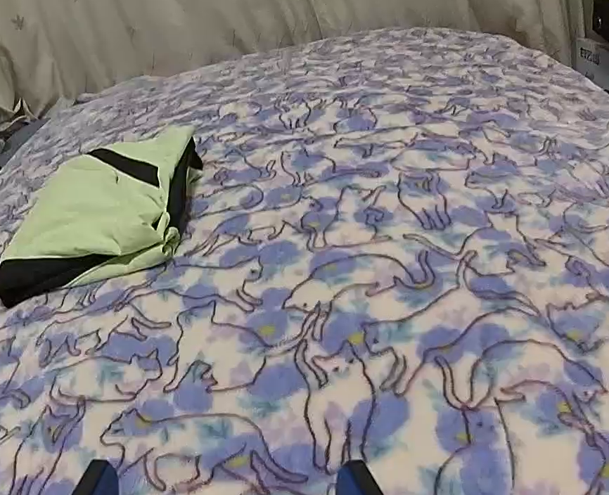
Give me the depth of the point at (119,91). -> Roughly 125.2 centimeters.
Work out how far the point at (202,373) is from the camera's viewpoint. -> Around 32.5 centimeters.
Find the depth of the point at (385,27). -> About 128.8 centimeters.
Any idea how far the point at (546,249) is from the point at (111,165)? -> About 60.7 centimeters, straight-line.
